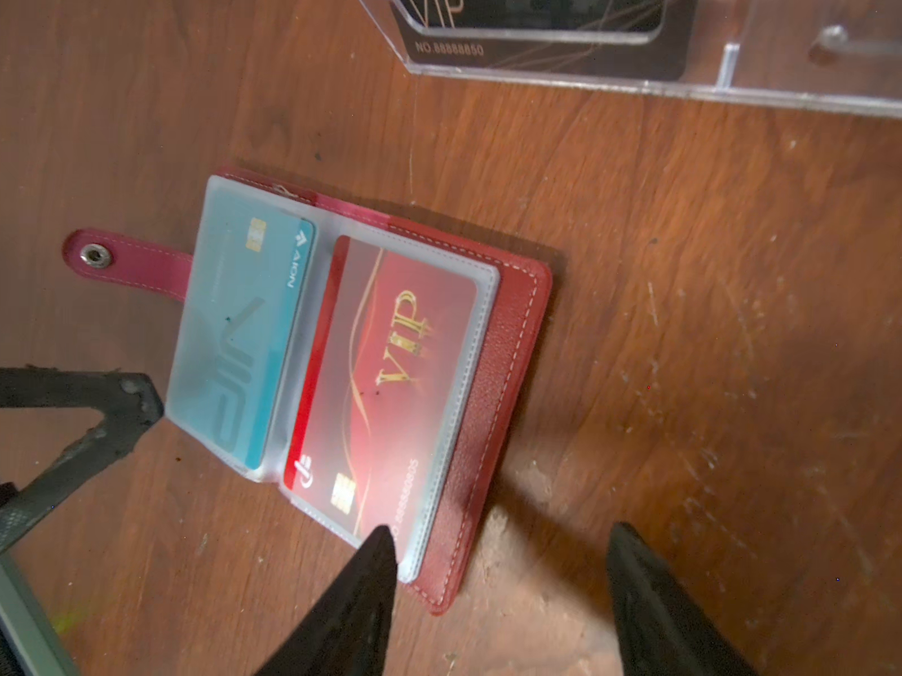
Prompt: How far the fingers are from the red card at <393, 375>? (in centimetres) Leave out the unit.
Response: 5.4

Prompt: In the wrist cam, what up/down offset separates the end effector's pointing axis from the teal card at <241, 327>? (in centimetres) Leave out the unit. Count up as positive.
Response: 2.6

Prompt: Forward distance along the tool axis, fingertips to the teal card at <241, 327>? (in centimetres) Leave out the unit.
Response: 6.4

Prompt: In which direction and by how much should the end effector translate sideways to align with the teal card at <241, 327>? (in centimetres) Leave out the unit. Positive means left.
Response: 9.3

